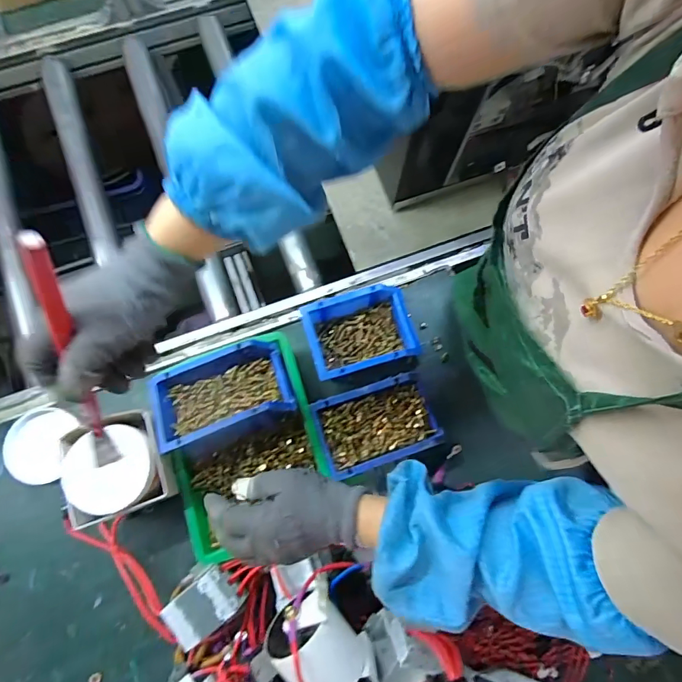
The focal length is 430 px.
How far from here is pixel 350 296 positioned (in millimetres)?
587

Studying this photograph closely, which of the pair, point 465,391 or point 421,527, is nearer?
point 421,527

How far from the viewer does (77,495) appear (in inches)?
18.47

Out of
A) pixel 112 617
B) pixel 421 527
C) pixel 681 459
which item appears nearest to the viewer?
pixel 681 459

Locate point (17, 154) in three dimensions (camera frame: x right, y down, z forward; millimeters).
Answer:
(-946, -546, 1248)

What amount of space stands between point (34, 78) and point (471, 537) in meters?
1.016

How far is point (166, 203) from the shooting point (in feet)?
0.969

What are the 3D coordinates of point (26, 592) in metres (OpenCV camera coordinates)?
(-0.407, 0.326, 0.552)

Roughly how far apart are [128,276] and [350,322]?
1.212 ft

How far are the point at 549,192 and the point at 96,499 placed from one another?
52.3 cm

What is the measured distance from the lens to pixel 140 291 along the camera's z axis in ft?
0.955

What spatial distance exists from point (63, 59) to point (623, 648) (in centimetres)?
111.3

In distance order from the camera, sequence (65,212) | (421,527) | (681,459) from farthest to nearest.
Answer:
(65,212)
(421,527)
(681,459)

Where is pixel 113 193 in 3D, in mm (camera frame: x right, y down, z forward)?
(-649, -420, 1220)

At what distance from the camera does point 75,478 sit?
477 mm

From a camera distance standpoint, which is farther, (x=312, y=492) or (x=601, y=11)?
(x=312, y=492)

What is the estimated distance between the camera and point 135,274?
29.1cm

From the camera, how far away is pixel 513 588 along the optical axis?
31.3 centimetres

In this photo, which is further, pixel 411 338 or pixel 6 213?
pixel 6 213

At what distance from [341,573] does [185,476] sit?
224 millimetres

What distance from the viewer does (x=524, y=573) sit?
1.028 feet

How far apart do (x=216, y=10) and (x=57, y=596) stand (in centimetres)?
98.7

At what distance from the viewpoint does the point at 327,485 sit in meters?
0.382
